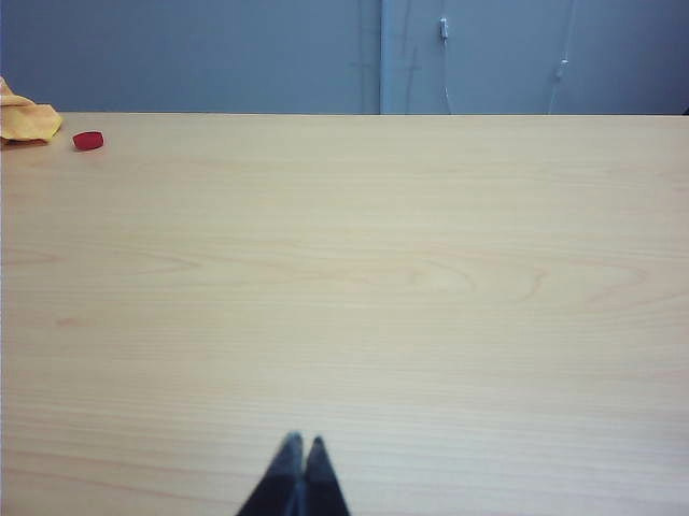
Seen from the camera, which is farther off, the spot at pixel (x=566, y=307) or the yellow cloth @ (x=24, y=116)? Return JSON.
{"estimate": "yellow cloth @ (x=24, y=116)"}
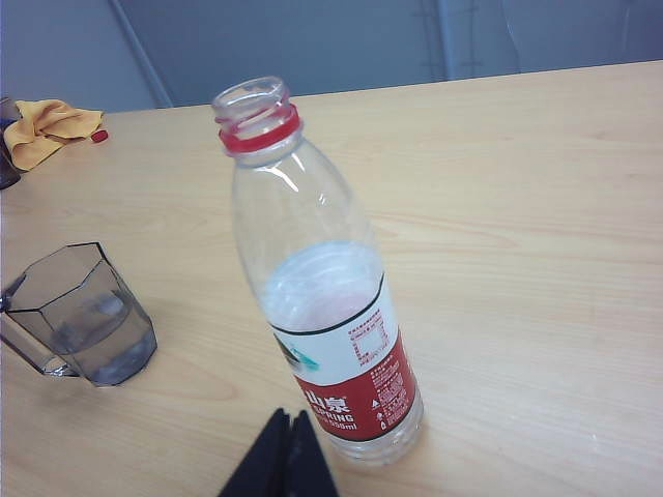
Seen from the camera, which is farther off, the bottle @ (x=317, y=280) or the mug @ (x=88, y=316)? Return JSON.
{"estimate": "mug"}
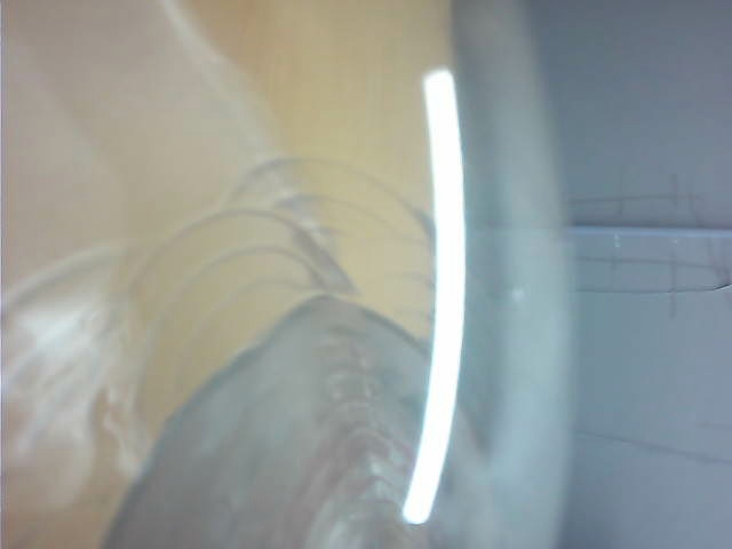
Seen from the camera, which is farther off, the spot at pixel (x=292, y=18) or the spot at pixel (x=345, y=22)? Return JSON.
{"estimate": "spot at pixel (x=345, y=22)"}
